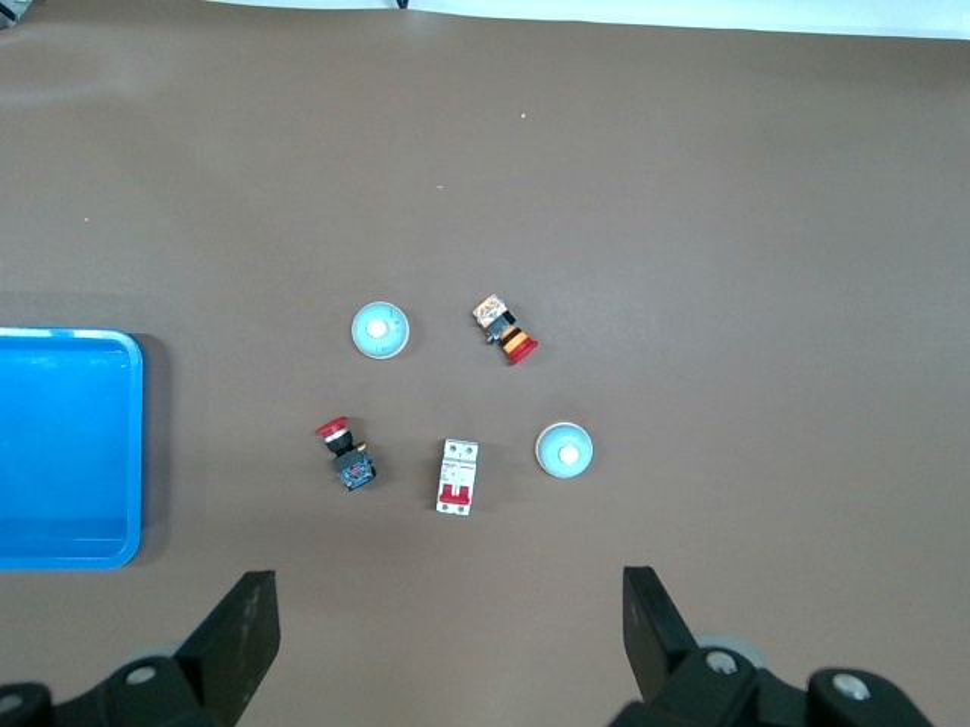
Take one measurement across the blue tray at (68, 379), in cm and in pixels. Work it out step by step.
Actual size ≈ 26.0 cm
Edges: (71, 329), (71, 568)
Apparent size = 568 − 329 = 239 px
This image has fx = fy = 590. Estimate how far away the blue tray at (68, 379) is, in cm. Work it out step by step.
Depth = focal length × actual size / apparent size = 590 × 26.0 / 239 = 64.2 cm
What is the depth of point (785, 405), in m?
0.69
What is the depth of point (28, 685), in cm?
10.2
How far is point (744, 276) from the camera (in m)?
0.69
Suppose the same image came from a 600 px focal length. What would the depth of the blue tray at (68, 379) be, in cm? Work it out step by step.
Depth = focal length × actual size / apparent size = 600 × 26.0 / 239 = 65.3 cm
